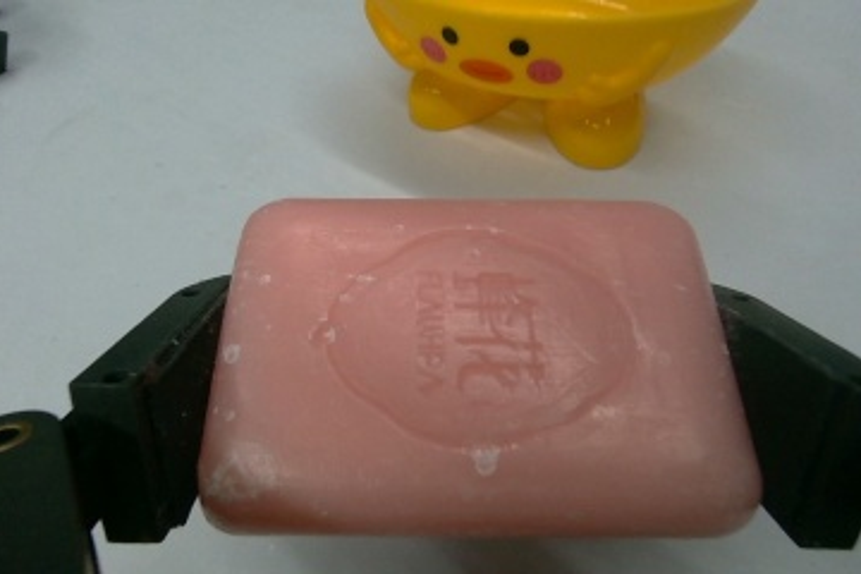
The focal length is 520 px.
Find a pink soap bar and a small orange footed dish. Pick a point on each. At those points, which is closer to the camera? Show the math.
Pink soap bar: pixel (474, 388), depth ~ 7.0 cm
Small orange footed dish: pixel (572, 53), depth ~ 13.7 cm
Compare the depths: 7.0 < 13.7
Closer to the camera: pink soap bar
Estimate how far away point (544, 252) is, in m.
0.081
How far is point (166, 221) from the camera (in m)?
0.193
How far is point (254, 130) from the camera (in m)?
0.215
